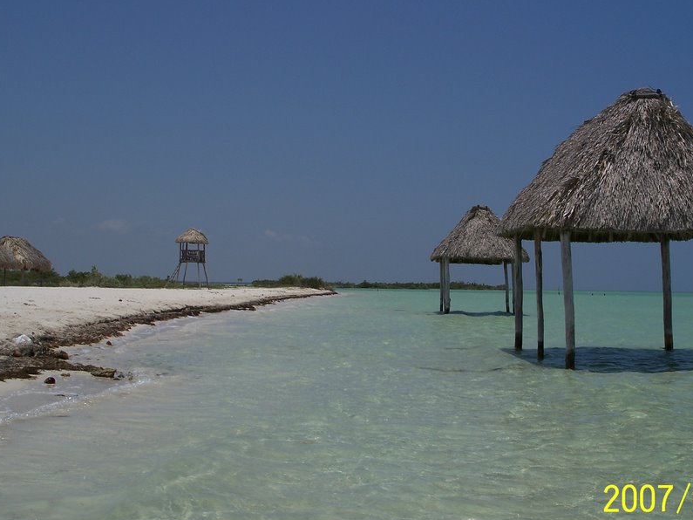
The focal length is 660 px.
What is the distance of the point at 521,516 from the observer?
3570 millimetres

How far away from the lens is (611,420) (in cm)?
608

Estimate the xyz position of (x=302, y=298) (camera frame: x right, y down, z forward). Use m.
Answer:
(-2.74, 2.41, 41.52)

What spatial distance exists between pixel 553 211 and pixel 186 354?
6.15 metres

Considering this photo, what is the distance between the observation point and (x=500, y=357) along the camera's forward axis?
36.2 ft

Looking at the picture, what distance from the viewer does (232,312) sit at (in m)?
23.9

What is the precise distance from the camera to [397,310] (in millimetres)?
28541

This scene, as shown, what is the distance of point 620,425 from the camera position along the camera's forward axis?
585cm

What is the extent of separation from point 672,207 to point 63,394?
762 centimetres

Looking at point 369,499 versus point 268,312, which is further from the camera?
point 268,312

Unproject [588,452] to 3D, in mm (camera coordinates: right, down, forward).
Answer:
(1826, 1448, 4918)

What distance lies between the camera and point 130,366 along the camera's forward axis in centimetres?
918

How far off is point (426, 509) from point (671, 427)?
320cm

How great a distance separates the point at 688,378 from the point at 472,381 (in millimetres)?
3075

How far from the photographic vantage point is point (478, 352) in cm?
1192

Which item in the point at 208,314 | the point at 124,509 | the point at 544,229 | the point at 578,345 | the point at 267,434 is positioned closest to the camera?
the point at 124,509

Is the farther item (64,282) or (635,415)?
(64,282)

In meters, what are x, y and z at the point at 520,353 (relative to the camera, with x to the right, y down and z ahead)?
(3.06, 1.64, 11.49)

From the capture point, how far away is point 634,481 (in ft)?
13.9

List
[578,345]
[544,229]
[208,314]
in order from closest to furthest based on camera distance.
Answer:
[544,229] < [578,345] < [208,314]

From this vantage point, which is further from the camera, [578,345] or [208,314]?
[208,314]

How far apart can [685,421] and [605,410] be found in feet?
2.50

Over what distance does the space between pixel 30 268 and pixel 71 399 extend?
31.9 m
